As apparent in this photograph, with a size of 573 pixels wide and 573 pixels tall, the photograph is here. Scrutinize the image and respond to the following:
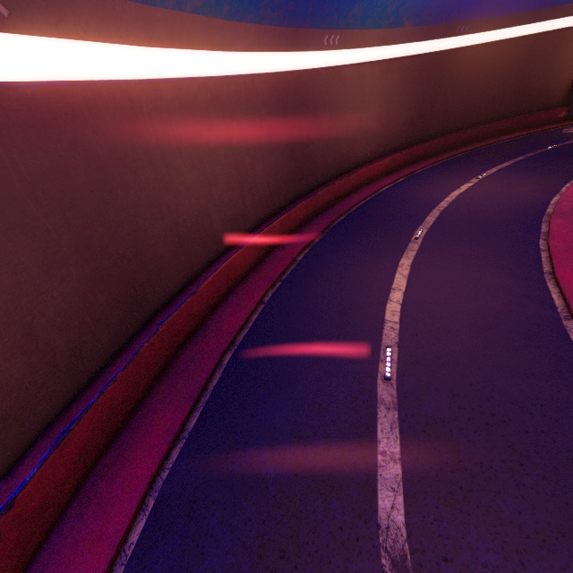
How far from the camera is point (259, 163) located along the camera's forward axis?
46.3 ft

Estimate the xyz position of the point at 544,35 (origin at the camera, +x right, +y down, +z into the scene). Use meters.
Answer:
(22.89, -22.26, 25.39)

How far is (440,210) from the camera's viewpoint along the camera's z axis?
52.8ft

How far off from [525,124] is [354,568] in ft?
128

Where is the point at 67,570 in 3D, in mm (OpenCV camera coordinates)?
(-3996, 5190, 5230)

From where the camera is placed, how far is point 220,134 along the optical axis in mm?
11680

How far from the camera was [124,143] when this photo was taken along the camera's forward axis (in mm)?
8086

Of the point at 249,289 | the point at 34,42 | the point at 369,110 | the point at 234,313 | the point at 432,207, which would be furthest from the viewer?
the point at 369,110

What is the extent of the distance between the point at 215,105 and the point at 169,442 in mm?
11717

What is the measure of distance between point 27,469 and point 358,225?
15794mm

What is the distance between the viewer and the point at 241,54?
484 inches

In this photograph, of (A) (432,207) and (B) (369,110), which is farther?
(B) (369,110)

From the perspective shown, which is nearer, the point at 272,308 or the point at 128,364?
the point at 128,364

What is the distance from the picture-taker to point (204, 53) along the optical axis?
35.2 ft

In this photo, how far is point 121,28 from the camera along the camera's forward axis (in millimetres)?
7328

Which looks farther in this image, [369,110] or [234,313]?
[369,110]

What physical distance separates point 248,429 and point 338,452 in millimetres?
2245

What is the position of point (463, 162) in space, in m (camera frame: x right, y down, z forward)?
(14.37, -10.08, 23.28)

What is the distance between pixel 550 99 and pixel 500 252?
29.7 m

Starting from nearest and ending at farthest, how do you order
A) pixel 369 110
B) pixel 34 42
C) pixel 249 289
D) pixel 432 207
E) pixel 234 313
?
1. pixel 34 42
2. pixel 234 313
3. pixel 249 289
4. pixel 432 207
5. pixel 369 110

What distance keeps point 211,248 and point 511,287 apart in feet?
36.6

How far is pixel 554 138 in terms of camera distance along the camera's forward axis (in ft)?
81.4

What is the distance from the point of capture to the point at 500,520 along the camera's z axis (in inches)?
194
